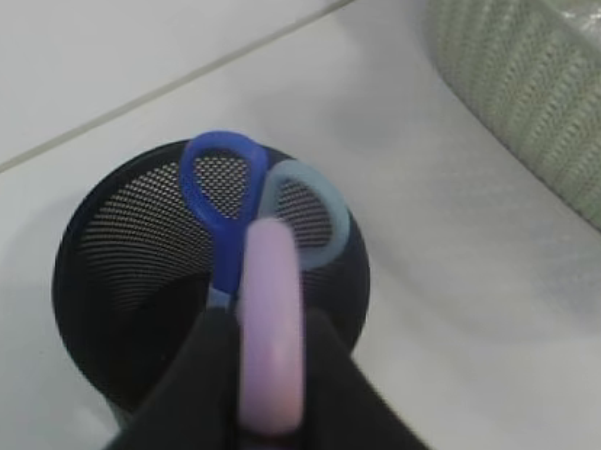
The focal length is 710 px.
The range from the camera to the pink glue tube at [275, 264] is 99 mm.
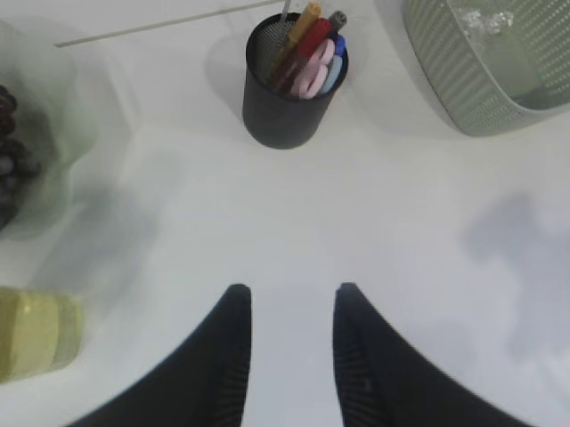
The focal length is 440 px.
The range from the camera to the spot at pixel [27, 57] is 384 mm.
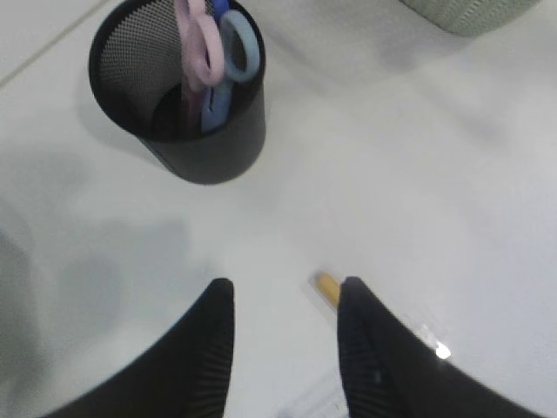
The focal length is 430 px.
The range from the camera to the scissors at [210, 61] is 203 mm.
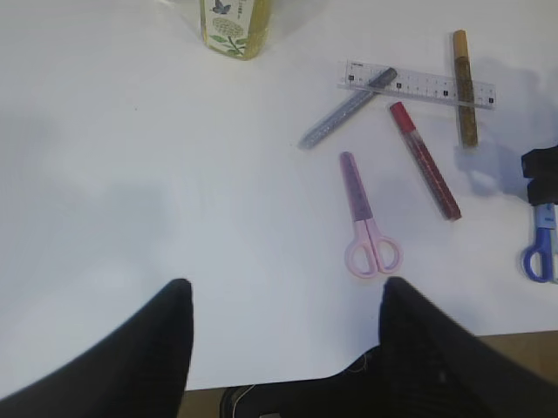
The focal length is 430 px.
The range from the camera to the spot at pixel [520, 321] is 411 mm.
